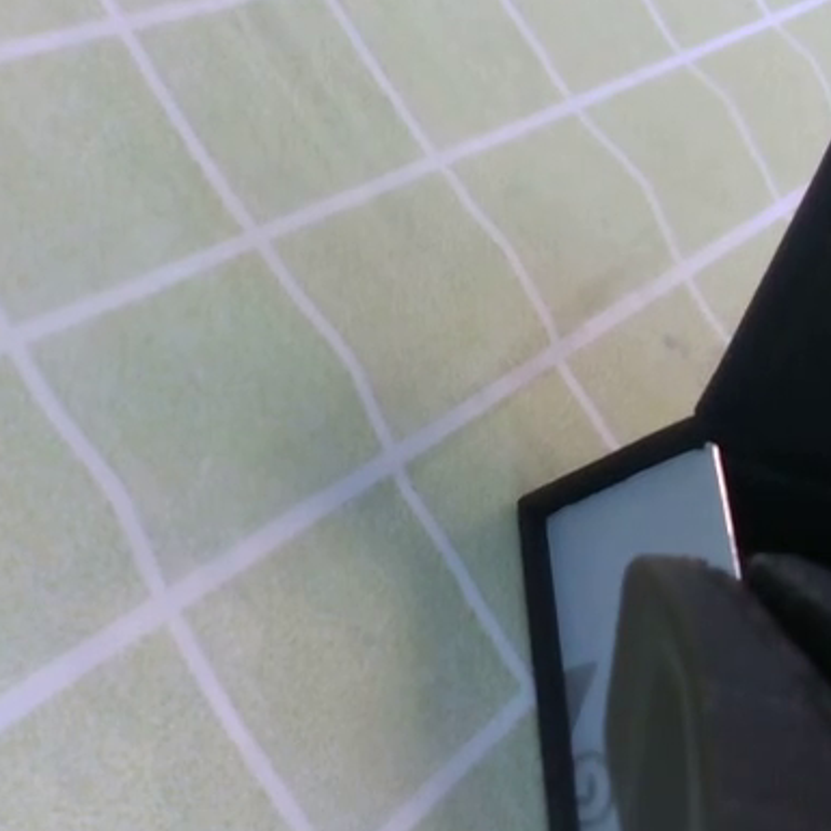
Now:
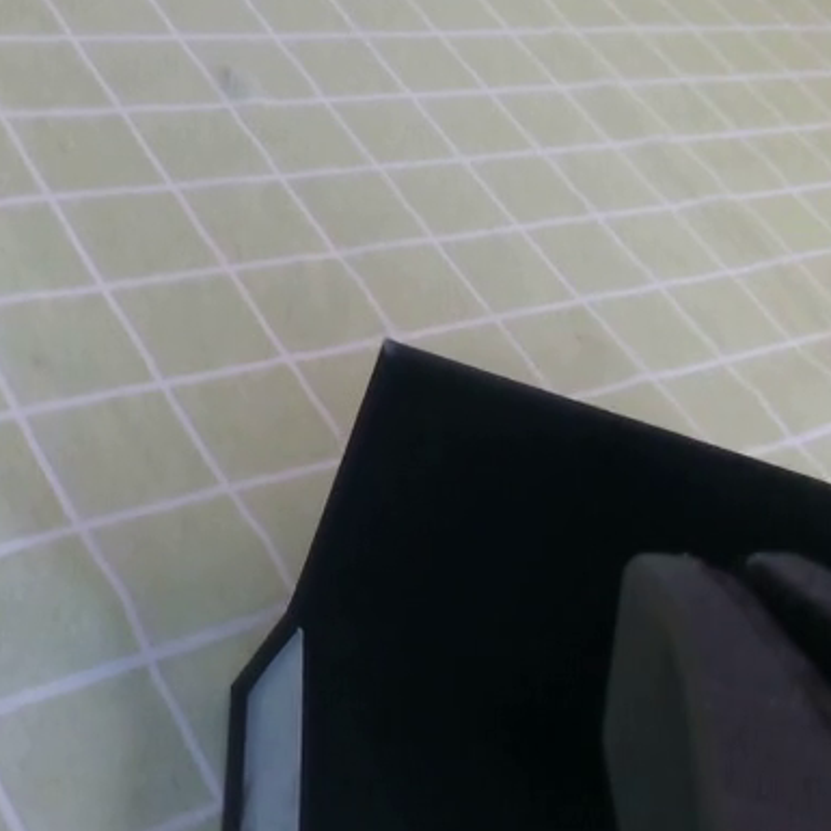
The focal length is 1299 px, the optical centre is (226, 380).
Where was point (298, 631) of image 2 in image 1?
[706, 445]
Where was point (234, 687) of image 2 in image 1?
[524, 504]
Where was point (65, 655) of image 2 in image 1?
[283, 470]
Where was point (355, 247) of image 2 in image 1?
out of view
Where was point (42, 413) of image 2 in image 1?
[158, 29]
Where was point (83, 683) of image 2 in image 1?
[316, 517]
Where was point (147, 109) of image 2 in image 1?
out of view
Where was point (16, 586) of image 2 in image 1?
[187, 351]
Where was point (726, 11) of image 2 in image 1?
out of view
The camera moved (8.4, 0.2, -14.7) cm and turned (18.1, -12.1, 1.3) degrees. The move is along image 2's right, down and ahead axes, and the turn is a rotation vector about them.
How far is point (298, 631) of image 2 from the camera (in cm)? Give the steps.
In image 1: (706, 445)
Lens distortion: small
With the camera's turn undone = (706, 445) rotated by (-18.1, 12.1, -1.3) degrees = (1110, 896)
Shift in x = 1110 − 298 = 812 px
Pixels from centre = 1110 − 226 = 884 px
Depth = (focal length × move right − pixels from centre × move ahead) ÷ shift = (1299 × 8.4 − 884 × (-14.7)) ÷ 812 = (10911.6 − (-12994.8)) ÷ 812 = 23906.4 ÷ 812 = 29.4 cm
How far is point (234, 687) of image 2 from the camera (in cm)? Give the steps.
In image 1: (524, 504)
Lens distortion: small
With the camera's turn undone = (524, 504) rotated by (-18.1, 12.1, -1.3) degrees = (886, 965)
Shift in x = 886 − 234 = 652 px
Pixels from centre = 886 − 226 = 660 px
Depth = (focal length × move right − pixels from centre × move ahead) ÷ shift = (1299 × 8.4 − 660 × (-14.7)) ÷ 652 = (10911.6 − (-9702)) ÷ 652 = 20613.6 ÷ 652 = 31.6 cm
